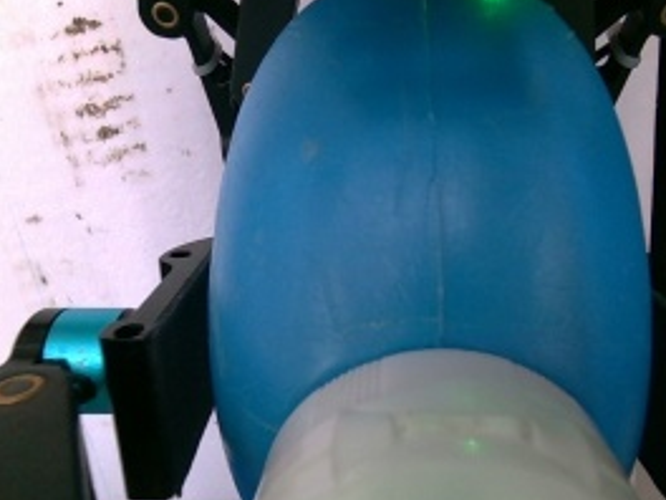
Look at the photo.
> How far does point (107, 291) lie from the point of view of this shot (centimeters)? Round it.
The depth is 28 centimeters.
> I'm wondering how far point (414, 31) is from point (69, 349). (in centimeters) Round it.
Close to 7 centimeters.
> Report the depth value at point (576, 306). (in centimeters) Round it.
Close to 7 centimeters.
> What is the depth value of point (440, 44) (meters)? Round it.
Somewhere near 0.07 meters.
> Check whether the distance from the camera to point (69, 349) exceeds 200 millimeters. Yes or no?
no
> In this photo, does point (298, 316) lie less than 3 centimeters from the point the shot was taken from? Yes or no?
no
